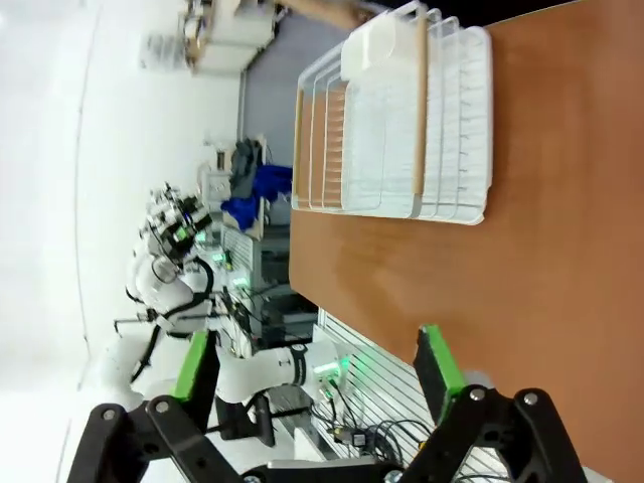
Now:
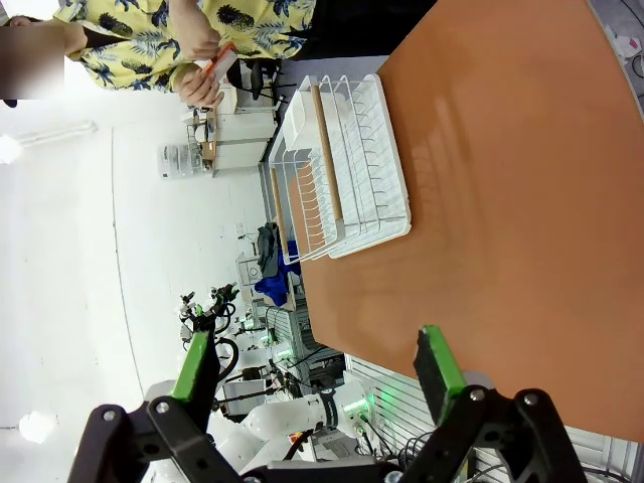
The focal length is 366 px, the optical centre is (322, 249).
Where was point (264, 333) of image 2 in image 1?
[216, 252]
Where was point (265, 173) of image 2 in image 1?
[246, 82]
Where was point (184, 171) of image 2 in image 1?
[164, 64]
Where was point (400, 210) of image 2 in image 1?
[476, 197]
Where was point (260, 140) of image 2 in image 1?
[249, 47]
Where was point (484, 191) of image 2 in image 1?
[601, 224]
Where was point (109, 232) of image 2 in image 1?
[73, 117]
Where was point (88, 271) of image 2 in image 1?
[44, 154]
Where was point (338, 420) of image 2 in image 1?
[305, 380]
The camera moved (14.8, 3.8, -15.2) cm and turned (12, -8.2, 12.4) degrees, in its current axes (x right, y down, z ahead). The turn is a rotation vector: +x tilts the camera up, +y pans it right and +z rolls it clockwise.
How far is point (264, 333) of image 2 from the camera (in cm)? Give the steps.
In image 1: (216, 252)
Lens distortion: small
Corrected for the turn = (216, 252) rotated by (-12, 8.2, -12.4) degrees = (280, 346)
Parallax in x = 280 - 264 = 16 px
Pixels from centre = 280 - 322 = -42 px
Depth = (focal length × move right - pixels from centre × move ahead) / parallax = (366 × 14.8 - (-42) × (-15.2)) / 16 = (5416.8 - 638.4) / 16 = 4778.4 / 16 = 298.6 cm
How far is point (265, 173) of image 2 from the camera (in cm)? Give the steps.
In image 1: (246, 82)
Lens distortion: too large to triangulate
Estimated depth ≈ 574.6 cm
